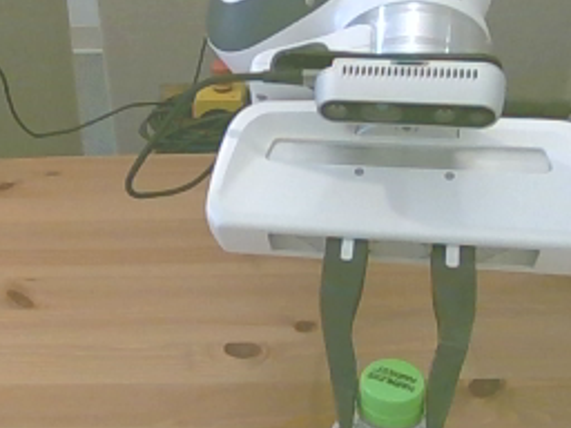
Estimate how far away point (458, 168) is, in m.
0.440
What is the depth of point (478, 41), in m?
0.461
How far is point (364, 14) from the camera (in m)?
0.473
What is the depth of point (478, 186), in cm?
43.0
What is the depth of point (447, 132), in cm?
44.3
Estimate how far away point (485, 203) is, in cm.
42.5
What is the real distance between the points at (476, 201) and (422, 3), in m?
0.112
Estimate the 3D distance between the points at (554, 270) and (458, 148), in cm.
7.7
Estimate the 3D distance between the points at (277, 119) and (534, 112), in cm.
13.6
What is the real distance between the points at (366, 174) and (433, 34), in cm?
8.1
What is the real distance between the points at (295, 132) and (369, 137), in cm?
3.9
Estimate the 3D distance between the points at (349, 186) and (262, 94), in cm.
7.1
